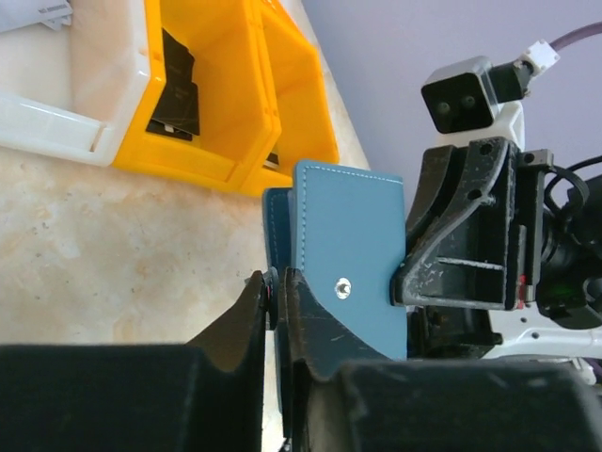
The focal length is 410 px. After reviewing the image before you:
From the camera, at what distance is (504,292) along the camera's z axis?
0.232 m

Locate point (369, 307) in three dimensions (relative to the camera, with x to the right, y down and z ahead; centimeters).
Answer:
(3.1, 3.8, 19.1)

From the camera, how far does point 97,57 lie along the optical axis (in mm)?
263

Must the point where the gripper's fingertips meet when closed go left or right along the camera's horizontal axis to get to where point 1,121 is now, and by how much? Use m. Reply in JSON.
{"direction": "left", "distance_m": 0.150}

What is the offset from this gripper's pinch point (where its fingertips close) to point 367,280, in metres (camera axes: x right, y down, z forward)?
(0.039, 0.006, 0.042)

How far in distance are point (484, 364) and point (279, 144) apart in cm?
45.7

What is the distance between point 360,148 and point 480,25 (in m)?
0.258

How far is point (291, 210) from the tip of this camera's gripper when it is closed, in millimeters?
33

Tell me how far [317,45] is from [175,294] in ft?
1.767

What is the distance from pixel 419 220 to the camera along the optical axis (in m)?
0.238

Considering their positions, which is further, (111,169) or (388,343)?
(111,169)

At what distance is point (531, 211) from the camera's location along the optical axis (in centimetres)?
24.1

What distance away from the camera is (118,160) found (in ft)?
0.860

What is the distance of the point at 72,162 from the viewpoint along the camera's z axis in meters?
0.270

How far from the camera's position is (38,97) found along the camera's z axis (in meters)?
0.258

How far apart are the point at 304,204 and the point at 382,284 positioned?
60mm

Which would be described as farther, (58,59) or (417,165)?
(417,165)

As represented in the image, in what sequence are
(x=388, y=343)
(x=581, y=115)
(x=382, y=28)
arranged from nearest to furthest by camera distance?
(x=388, y=343), (x=581, y=115), (x=382, y=28)

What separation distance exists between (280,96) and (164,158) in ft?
0.764

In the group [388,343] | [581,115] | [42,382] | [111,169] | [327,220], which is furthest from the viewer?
[581,115]

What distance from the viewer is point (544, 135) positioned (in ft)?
2.166

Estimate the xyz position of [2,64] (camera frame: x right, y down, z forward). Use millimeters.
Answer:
(-188, -102, 243)

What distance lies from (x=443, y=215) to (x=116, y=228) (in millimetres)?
220

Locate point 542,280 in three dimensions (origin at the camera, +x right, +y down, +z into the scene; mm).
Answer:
(181, 41, 313)

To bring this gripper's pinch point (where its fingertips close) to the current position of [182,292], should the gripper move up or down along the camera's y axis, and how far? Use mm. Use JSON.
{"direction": "down", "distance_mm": 34}

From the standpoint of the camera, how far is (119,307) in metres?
0.274

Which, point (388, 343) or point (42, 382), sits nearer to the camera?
point (42, 382)
